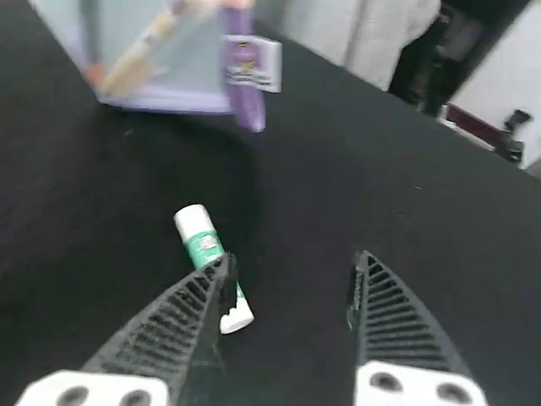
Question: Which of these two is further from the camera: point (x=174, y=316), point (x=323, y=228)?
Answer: point (x=323, y=228)

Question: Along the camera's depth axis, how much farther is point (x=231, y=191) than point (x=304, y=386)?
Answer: 54 millimetres

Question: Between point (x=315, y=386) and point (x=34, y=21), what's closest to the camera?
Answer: point (x=315, y=386)

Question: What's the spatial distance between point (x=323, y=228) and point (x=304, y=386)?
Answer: 104 millimetres

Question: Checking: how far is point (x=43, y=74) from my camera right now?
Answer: 288 millimetres

